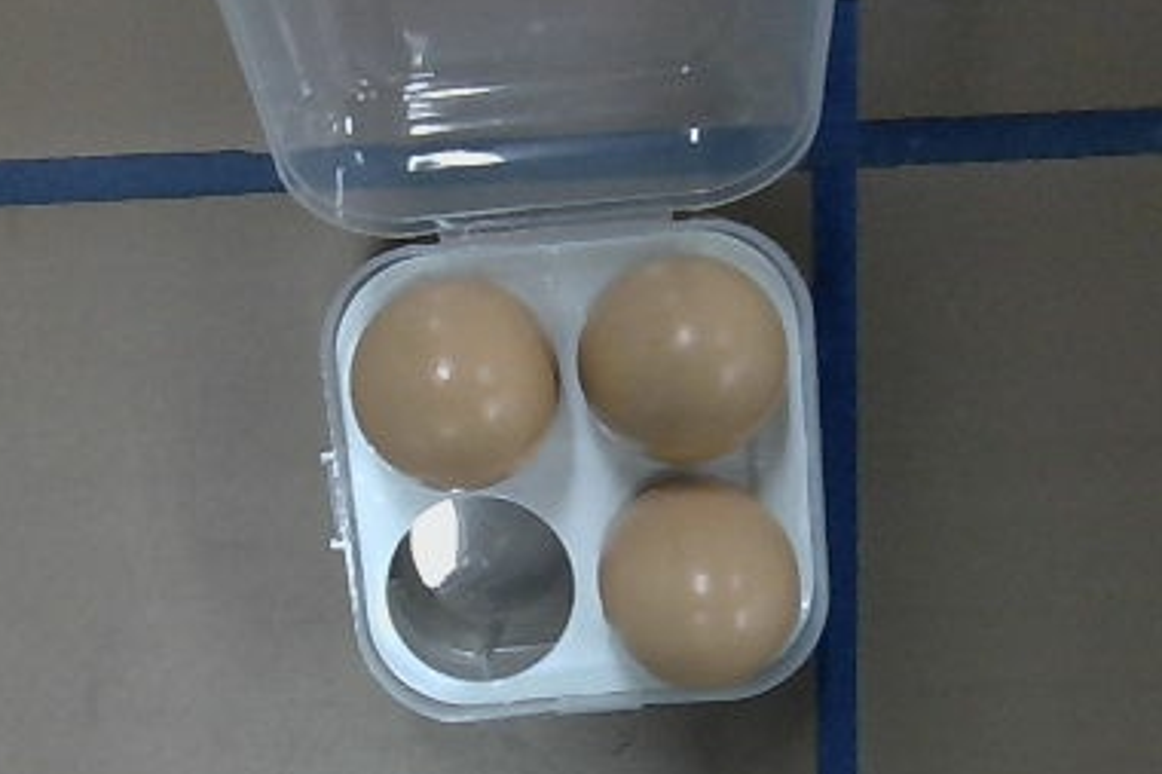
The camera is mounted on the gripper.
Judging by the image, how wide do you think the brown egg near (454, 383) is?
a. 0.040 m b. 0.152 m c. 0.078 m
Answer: a.
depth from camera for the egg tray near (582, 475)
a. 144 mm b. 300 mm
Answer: b.
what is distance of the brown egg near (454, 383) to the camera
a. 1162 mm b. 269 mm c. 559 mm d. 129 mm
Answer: b.
